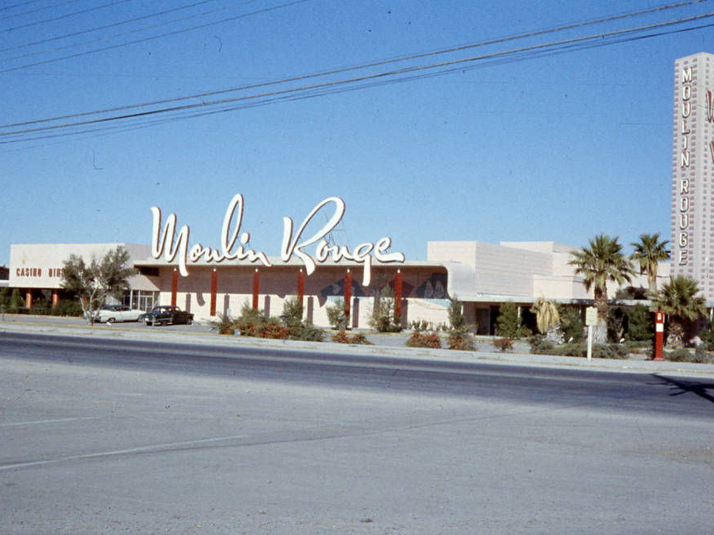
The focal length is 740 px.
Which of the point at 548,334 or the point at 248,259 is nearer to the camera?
the point at 548,334

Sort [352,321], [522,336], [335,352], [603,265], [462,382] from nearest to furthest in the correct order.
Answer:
1. [462,382]
2. [335,352]
3. [603,265]
4. [522,336]
5. [352,321]

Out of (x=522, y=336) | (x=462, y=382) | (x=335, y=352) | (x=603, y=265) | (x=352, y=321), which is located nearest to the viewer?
(x=462, y=382)

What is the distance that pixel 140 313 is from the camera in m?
59.8

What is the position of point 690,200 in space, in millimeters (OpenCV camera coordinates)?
(17739, -3548, 39514)

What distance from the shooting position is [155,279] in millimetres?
67174

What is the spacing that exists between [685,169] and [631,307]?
847 centimetres

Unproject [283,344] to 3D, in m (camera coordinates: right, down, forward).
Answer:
(-3.64, 3.79, 36.21)

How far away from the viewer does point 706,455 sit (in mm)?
10303

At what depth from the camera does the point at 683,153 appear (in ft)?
130

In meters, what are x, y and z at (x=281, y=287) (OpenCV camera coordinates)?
(-6.23, 1.67, 60.68)

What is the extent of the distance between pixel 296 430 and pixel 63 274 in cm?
4340

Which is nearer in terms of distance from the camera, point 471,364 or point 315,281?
point 471,364

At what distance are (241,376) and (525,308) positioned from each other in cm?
3319

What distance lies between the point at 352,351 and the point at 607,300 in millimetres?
19296

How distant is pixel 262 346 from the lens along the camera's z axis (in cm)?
3579

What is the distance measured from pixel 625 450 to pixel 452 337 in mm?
25616

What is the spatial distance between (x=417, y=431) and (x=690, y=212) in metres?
33.0

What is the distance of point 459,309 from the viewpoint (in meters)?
47.5

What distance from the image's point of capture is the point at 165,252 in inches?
2387

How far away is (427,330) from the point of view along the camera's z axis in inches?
1998

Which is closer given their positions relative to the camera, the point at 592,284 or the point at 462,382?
the point at 462,382

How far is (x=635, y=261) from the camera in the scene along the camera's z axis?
47.5m
